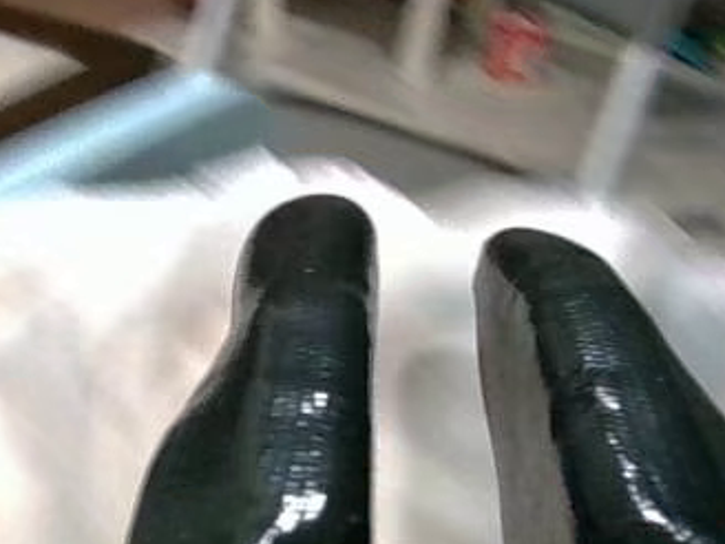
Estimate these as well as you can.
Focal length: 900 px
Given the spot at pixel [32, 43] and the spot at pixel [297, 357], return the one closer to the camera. The spot at pixel [297, 357].
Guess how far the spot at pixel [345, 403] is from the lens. Approx. 6 centimeters.
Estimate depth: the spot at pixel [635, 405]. Approx. 6 centimeters.
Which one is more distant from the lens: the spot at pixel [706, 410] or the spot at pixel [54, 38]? The spot at pixel [54, 38].
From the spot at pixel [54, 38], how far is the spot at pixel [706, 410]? Approx. 94 centimeters.
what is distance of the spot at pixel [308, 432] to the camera Approx. 6 centimeters.
